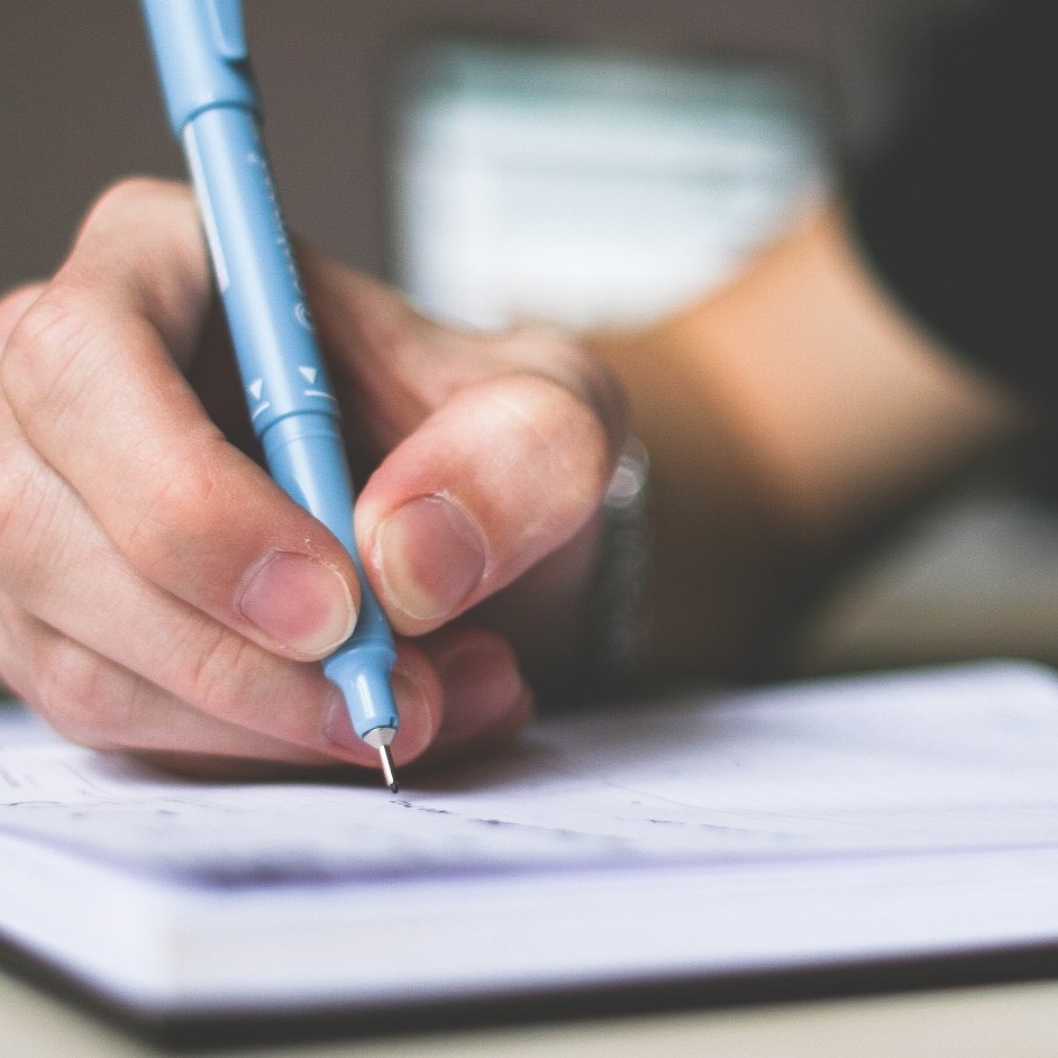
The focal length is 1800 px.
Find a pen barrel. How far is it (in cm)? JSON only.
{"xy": [268, 315], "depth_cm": 22.2}
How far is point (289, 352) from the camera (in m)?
0.219
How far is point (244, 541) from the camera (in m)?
0.199
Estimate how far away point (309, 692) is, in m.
0.211
